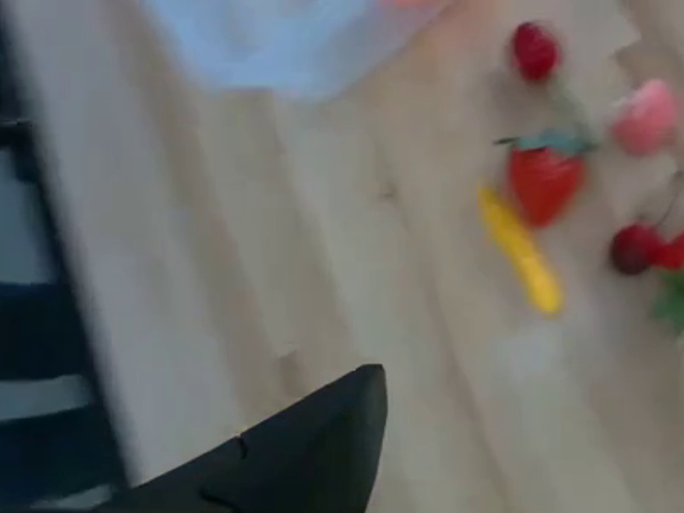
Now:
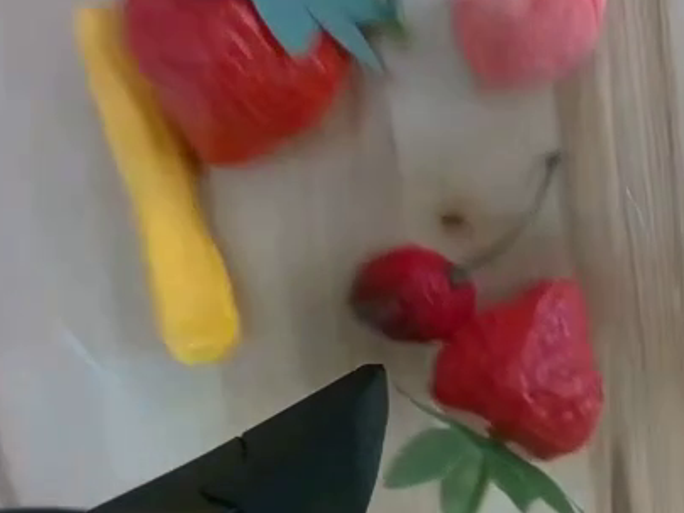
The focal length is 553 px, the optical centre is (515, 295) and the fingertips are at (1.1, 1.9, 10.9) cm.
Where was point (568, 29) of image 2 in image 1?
[662, 117]
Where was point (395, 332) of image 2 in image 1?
[634, 263]
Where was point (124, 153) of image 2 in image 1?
[500, 231]
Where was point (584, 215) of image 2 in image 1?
out of view
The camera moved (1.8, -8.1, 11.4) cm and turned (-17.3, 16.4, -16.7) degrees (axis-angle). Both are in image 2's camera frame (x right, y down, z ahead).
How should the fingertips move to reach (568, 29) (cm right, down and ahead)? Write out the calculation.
In image 1: (662, 117)
Lens distortion: small
Corrected for the turn = (662, 117) rotated by (17.3, -16.4, 16.7) degrees = (585, -42)
Parallax in y = -42 − 29 = -71 px
Pixels from centre = -42 − 295 = -337 px
Depth = (focal length × move down − pixels from centre × move ahead) / parallax = (553 × (-8.1) − (-337) × 11.4) / (-71) = (-4479.3 − (-3841.8)) / (-71) = -637.5 / (-71) = 9.0 cm
Right of the camera = (x − centre x) × depth / focal length = (568 − 515) × 9.0 / 553 = 0.9 cm
Down from the camera = (y − centre y) × depth / focal length = (29 − 295) × 9.0 / 553 = -4.3 cm
Offset = (right, down, depth) − fingertips = (0.9, -4.3, 9.0) − (1.1, 1.9, 10.9) = (-0.2, -6.2, -1.9) cm
Between the fingers? no
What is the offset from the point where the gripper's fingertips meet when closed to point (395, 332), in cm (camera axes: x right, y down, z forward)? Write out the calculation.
In image 1: (634, 263)
Lens distortion: small
Corrected for the turn = (634, 263) rotated by (17.3, -16.4, 16.7) degrees = (507, 106)
Parallax in y = 106 − 332 = -226 px
Pixels from centre = 106 − 295 = -189 px
Depth = (focal length × move down − pixels from centre × move ahead) / parallax = (553 × (-8.1) − (-189) × 11.4) / (-226) = (-4479.3 − (-2154.6)) / (-226) = -2324.7 / (-226) = 10.3 cm
Right of the camera = (x − centre x) × depth / focal length = (395 − 515) × 10.3 / 553 = -2.2 cm
Down from the camera = (y − centre y) × depth / focal length = (332 − 295) × 10.3 / 553 = 0.7 cm
Offset = (right, down, depth) − fingertips = (-2.2, 0.7, 10.3) − (1.1, 1.9, 10.9) = (-3.3, -1.2, -0.6) cm
Between the fingers? maybe
